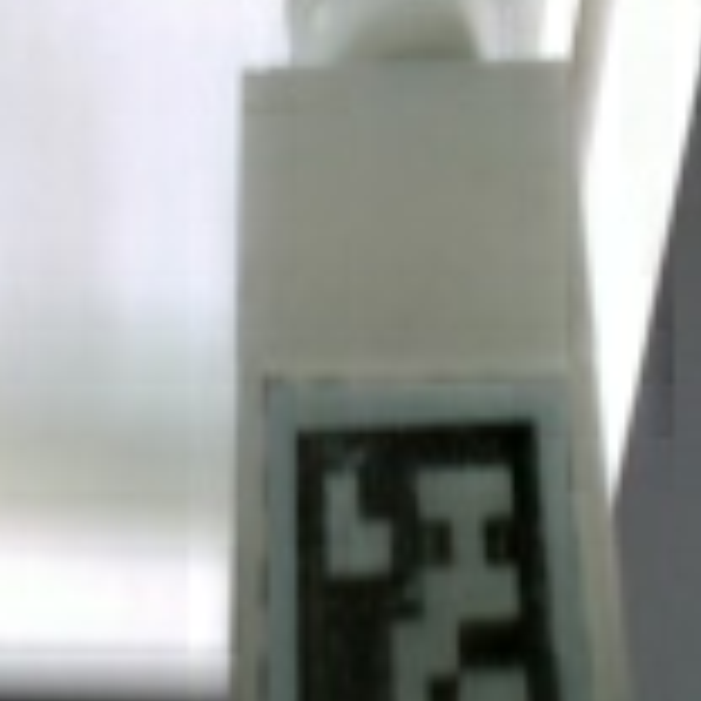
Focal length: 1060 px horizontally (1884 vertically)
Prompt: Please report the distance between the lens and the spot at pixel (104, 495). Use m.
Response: 0.257 meters

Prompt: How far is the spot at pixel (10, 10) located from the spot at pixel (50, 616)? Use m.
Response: 0.080 meters

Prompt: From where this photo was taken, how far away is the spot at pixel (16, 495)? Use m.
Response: 0.253 meters

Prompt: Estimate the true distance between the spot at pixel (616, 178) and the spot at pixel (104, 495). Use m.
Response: 0.127 meters

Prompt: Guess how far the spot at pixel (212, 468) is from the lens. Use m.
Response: 0.267 meters

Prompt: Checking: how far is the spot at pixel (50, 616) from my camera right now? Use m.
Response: 0.253 meters

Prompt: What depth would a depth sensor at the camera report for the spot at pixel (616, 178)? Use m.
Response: 0.226 meters

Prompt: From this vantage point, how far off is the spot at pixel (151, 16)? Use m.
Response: 0.233 meters

